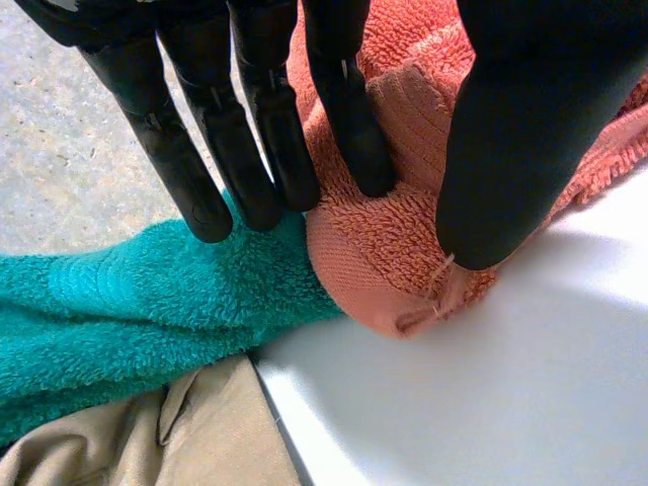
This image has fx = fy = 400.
Point to a green towel.
x=133, y=303
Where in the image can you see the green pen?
Green pen not found.
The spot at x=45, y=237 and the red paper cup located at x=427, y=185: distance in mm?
No red paper cup visible.
